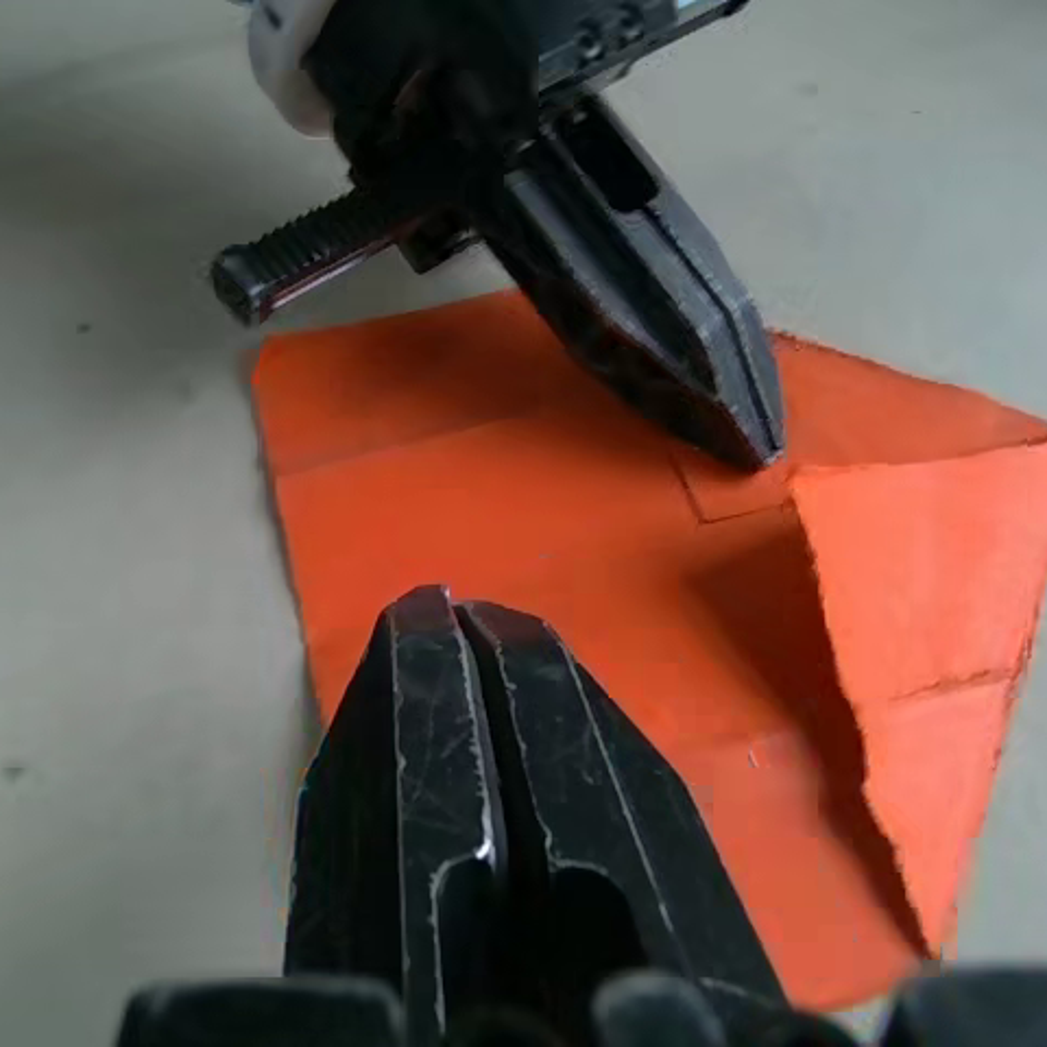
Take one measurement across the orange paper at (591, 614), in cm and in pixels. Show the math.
Physical size ≈ 12.6 cm
Edge pixels: (285, 531), (1004, 727)
Size in the image = √((1004 − 285)² + (727 − 531)²) = 745 px
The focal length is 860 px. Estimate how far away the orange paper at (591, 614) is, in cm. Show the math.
Depth = focal length × physical size ÷ size in the image = 860 × 12.6 ÷ 745 = 14.5 cm
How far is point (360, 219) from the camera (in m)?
0.152
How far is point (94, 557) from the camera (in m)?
0.166
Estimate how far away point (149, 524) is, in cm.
16.9
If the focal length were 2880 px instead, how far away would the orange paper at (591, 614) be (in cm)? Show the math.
Depth = focal length × physical size ÷ size in the image = 2880 × 12.6 ÷ 745 = 48.7 cm
